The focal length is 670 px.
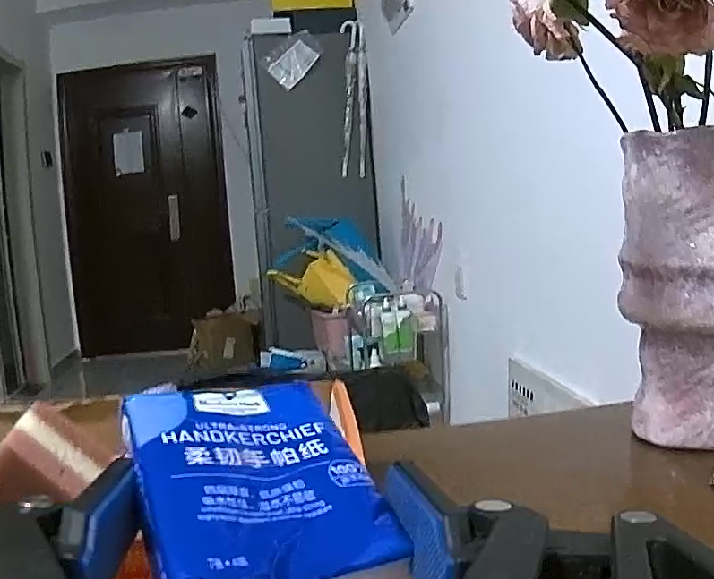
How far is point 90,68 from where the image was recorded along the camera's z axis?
14.335 ft

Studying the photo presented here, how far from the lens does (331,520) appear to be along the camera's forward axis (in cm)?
12.1

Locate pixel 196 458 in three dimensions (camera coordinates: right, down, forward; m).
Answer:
(-0.032, 0.034, 0.129)

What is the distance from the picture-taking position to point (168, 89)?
450.6 cm

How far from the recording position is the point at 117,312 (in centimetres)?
460.6

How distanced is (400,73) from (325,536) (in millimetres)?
2318

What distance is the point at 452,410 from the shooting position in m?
1.991

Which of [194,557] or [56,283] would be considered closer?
[194,557]

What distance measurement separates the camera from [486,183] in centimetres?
157.4

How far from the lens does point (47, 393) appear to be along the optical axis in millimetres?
3561

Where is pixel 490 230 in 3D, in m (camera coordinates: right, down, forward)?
(0.321, -0.141, 1.576)

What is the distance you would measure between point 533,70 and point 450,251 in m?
0.774

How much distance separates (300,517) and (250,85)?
9.750ft

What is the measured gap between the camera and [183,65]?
449.8cm

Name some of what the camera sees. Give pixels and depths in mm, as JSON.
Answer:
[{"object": "blue handkerchief tissue pack", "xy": [265, 503], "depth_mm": 121}]

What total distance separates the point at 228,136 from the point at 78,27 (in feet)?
4.605

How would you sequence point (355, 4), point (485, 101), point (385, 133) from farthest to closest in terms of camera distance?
point (355, 4), point (385, 133), point (485, 101)

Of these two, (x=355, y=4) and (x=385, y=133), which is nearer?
(x=385, y=133)
